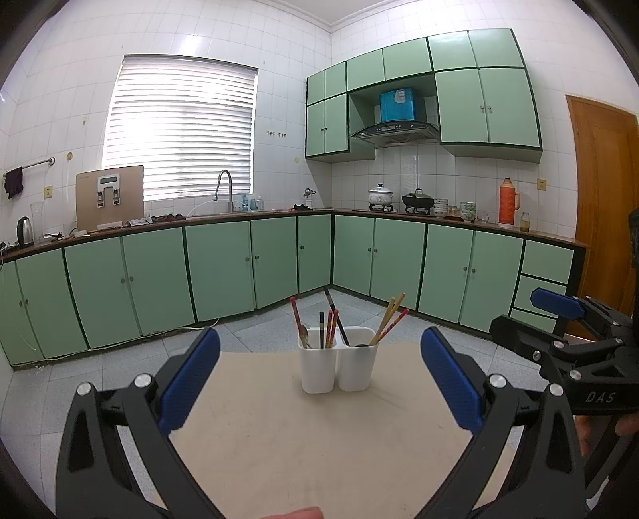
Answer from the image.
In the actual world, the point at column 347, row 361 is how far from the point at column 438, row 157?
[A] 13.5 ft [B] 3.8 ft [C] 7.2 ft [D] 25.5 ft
[C]
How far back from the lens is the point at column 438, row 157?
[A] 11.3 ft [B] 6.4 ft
[B]
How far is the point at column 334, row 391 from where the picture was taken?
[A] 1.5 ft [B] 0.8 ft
[A]
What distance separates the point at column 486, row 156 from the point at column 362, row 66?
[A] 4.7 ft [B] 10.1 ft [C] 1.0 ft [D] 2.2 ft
[A]
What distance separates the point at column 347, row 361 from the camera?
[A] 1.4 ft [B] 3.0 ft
[A]
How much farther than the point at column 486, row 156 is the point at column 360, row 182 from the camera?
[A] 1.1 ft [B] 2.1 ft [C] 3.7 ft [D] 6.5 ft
[C]
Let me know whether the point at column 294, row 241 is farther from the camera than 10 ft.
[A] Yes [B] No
[B]
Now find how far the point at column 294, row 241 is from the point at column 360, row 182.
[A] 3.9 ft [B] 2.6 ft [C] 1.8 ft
[A]
